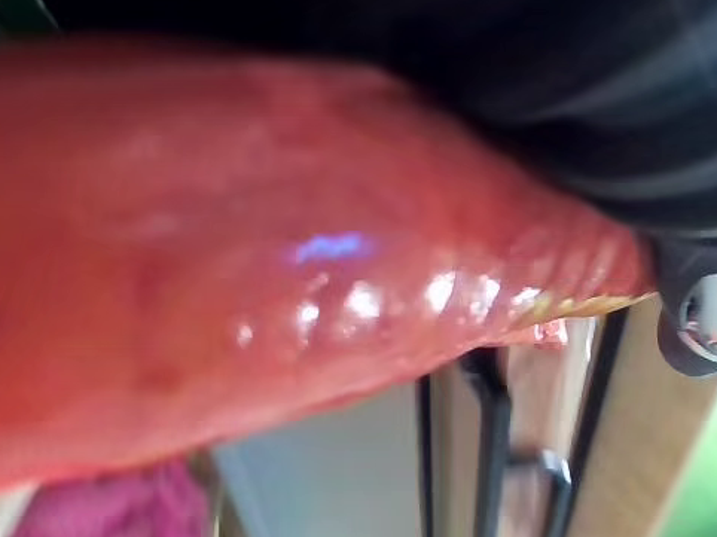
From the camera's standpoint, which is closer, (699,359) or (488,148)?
(488,148)

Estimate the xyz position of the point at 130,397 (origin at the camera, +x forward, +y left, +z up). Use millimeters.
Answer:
(68, 35, -20)

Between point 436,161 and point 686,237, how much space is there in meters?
0.054

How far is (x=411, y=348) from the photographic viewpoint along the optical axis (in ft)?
0.214

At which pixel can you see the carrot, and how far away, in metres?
(211, 272), 0.053 metres

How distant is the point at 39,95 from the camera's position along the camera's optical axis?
2.59 inches

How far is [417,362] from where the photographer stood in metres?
0.067

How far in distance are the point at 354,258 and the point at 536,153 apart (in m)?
0.037

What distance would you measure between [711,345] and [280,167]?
122mm

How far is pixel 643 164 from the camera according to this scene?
0.228 feet

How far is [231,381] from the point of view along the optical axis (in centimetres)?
5.9

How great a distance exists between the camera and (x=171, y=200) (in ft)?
0.172

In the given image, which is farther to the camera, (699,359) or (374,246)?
(699,359)

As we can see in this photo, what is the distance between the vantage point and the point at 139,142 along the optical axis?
0.062 metres

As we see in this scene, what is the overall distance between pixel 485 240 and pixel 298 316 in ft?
0.114

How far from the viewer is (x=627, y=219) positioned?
0.082 metres

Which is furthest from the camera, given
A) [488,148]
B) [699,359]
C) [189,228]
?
[699,359]

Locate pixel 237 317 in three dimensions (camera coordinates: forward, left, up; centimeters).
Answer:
(5.5, 1.5, -0.6)
